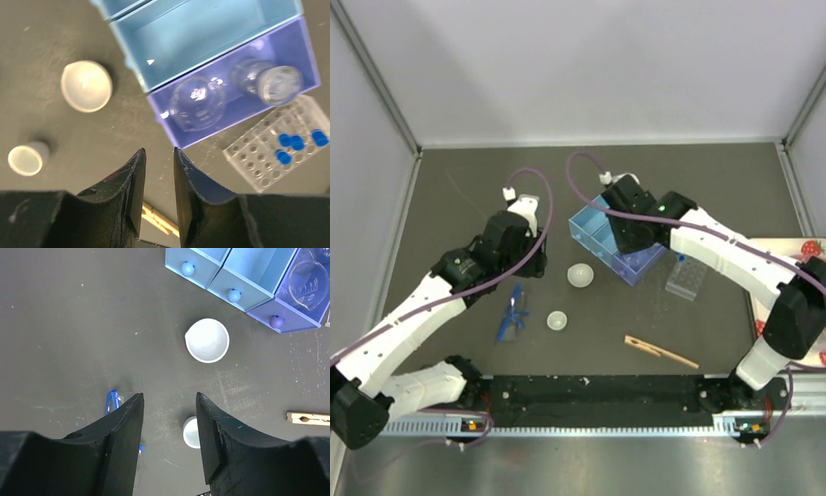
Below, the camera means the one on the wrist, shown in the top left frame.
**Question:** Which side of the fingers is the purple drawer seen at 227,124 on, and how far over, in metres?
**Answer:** That's 0.074 m right.

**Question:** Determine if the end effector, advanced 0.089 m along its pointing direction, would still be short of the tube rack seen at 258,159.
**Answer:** No.

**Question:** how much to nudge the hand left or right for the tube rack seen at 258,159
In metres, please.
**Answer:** For the tube rack seen at 258,159: 0.141 m right.

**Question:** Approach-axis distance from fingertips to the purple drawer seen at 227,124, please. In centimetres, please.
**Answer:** Approximately 6.7 cm.

